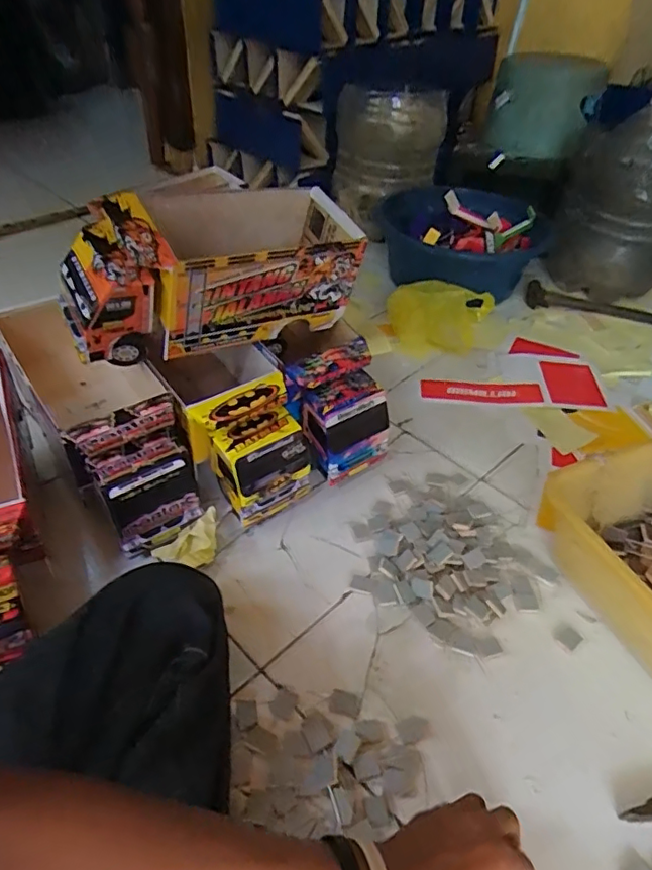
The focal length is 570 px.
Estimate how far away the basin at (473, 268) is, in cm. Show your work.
Opposite edges: (377, 218), (545, 249)
Actual size ≈ 34.4 cm
Size in the image = √((545 - 377)² + (249 - 218)²) = 171 px
Depth = focal length · actual size / size in the image = 570 · 34.4 / 171 = 114.7 cm
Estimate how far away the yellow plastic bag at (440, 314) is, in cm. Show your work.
Opposite edges: (385, 308), (493, 308)
Actual size ≈ 19.8 cm
Size in the image = 493 - 385 = 108 px
Depth = focal length · actual size / size in the image = 570 · 19.8 / 108 = 104.5 cm
